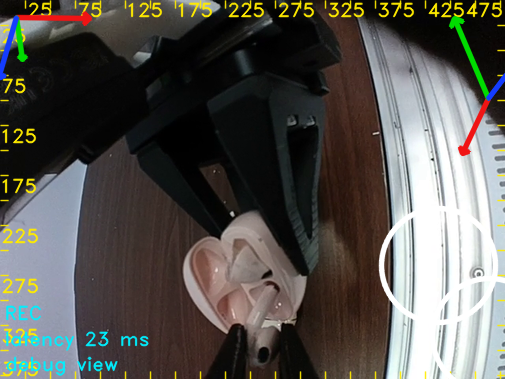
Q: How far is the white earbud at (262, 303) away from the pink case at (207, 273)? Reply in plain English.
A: Measured in 3D, the distance from the white earbud at (262, 303) to the pink case at (207, 273) is 2.5 cm.
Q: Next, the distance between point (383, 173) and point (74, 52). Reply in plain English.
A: The distance of point (383, 173) from point (74, 52) is about 23.6 cm.
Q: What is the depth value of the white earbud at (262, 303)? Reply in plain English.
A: The camera sees the white earbud at (262, 303) at a depth of 9.5 cm.
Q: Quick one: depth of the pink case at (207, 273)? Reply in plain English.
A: The distance from the camera to the pink case at (207, 273) comes out to 10.0 cm.
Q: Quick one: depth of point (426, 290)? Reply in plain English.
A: Point (426, 290) lies at roughly 18.0 cm from the camera.
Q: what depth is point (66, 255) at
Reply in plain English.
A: From the lens, point (66, 255) is about 56.4 cm away.
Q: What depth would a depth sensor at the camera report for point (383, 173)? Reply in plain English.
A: The camera is separated from point (383, 173) by 22.1 cm.
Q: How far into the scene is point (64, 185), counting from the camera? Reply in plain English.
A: Point (64, 185) has a depth from the camera of 58.2 cm.
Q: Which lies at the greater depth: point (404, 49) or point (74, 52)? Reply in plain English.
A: Between point (404, 49) and point (74, 52), the greater distance from the camera belongs to point (404, 49).
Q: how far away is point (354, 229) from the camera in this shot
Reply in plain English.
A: Point (354, 229) lies at roughly 22.7 cm from the camera.
